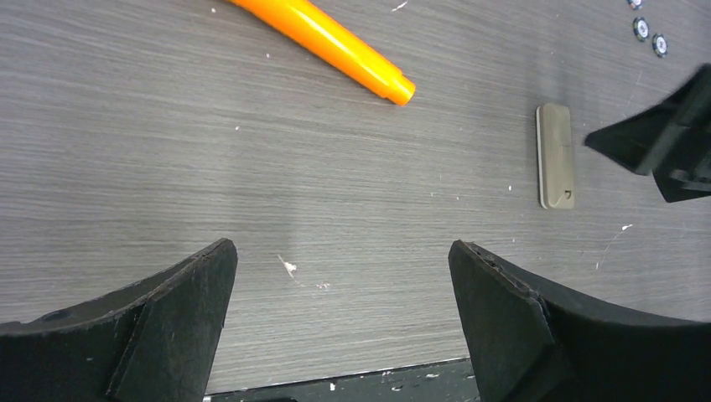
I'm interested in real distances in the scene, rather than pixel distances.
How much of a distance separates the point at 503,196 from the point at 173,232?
349mm

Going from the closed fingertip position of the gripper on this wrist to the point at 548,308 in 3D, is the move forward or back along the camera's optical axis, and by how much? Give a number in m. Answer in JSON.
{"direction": "back", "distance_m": 0.071}

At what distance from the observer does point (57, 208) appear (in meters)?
0.253

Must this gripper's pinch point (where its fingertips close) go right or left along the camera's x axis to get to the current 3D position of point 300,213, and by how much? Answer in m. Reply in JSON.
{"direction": "left", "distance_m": 0.046}

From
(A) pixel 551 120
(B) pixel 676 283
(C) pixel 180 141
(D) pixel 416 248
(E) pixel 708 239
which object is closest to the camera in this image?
(C) pixel 180 141

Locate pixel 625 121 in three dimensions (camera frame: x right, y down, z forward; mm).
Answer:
(263, -78, 350)

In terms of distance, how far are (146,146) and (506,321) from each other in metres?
0.281

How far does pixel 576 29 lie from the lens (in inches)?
19.80

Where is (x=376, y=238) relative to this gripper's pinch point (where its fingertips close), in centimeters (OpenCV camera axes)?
(2.3, 1.7, 20.4)

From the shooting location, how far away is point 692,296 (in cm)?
58.3

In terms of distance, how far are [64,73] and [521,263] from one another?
47.3 centimetres

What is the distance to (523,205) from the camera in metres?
0.438

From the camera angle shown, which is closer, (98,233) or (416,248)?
(98,233)

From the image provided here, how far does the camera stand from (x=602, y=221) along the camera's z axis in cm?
50.0

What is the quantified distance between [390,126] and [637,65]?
1.537ft

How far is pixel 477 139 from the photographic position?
0.414 meters

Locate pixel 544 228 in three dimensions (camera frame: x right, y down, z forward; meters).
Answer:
(0.237, 0.033, 0.451)

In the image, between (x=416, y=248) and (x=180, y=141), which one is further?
(x=416, y=248)

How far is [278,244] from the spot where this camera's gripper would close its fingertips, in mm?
178

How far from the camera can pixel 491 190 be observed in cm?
41.8

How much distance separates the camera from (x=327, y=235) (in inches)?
13.11

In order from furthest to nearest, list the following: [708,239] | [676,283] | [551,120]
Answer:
[708,239] → [676,283] → [551,120]

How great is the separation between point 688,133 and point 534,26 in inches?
9.37

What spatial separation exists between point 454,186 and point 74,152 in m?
0.341

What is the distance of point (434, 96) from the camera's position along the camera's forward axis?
0.393 m

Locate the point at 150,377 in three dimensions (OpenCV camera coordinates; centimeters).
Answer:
(-4.7, 4.1, 8.3)
